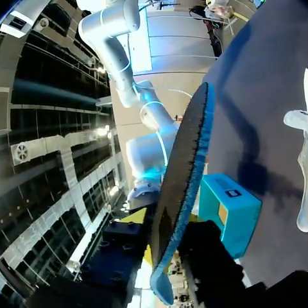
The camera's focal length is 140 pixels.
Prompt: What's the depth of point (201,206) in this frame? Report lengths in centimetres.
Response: 72.4

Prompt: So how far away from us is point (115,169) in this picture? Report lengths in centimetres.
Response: 771.0

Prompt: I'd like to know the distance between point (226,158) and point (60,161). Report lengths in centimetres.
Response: 572.2

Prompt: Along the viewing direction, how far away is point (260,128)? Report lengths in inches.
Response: 13.3

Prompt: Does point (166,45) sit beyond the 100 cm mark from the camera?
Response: yep

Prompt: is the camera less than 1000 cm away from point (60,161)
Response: yep

